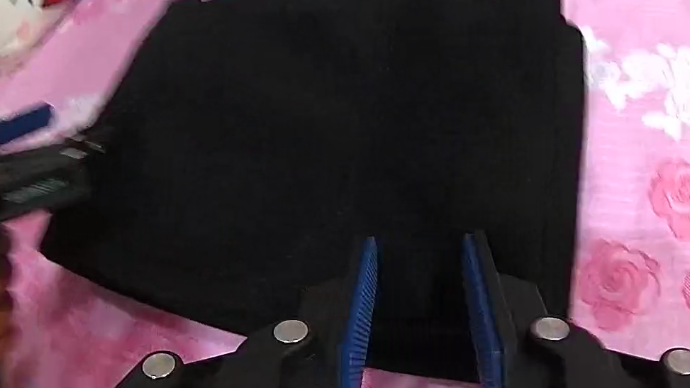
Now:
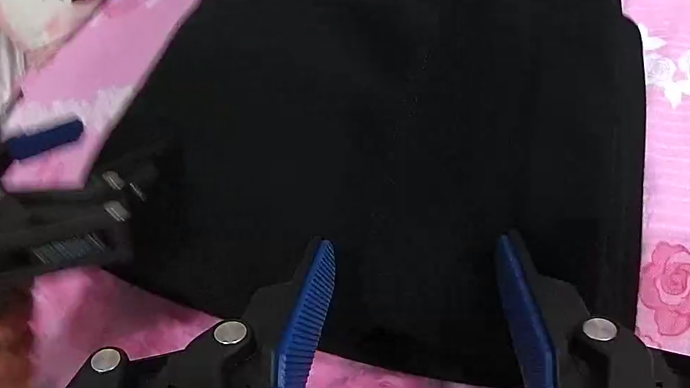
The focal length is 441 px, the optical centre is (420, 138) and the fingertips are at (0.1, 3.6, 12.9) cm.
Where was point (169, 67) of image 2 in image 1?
[135, 75]
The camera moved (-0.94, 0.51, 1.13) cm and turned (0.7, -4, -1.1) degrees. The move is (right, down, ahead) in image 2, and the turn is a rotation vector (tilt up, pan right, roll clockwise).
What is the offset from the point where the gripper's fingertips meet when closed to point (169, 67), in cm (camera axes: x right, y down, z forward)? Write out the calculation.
In image 1: (135, 75)
Lens distortion: too large to triangulate
Depth ≈ 26.9 cm
Right of the camera ≈ -17.5 cm
Down from the camera ≈ -5.0 cm
Offset = (right, down, depth) − fingertips = (-17.5, -5.0, 26.9) − (0.1, 3.6, 12.9) = (-17.6, -8.6, 14.0) cm
Between the fingers? no
